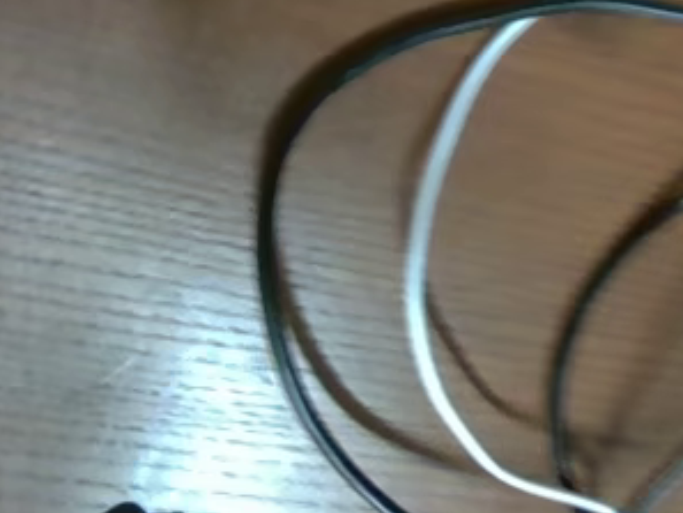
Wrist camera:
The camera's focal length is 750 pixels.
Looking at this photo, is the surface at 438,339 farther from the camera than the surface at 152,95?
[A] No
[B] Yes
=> [B]
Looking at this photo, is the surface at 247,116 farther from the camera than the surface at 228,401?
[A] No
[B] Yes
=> [A]
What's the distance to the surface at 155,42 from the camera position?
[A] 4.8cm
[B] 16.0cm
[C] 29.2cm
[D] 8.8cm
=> [B]
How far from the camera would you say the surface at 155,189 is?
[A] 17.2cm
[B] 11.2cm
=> [A]
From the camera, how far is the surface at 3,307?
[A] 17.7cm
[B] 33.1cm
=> [A]
